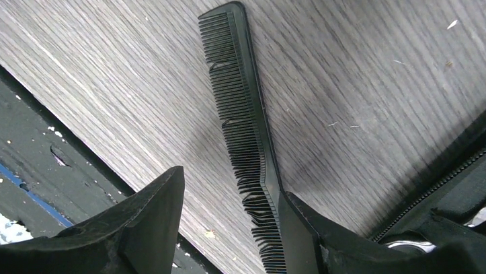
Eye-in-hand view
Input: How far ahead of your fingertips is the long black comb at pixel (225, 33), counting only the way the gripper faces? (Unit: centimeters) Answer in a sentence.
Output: Counting only the direction the gripper points, the long black comb at pixel (225, 33) is ahead of the jaw tips by 3.9 cm.
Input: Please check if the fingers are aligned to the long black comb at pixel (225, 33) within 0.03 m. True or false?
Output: false
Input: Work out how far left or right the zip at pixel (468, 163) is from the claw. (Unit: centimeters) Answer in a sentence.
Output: Centering the tool tip on the zip at pixel (468, 163) calls for a sideways translation of 10.0 cm right.
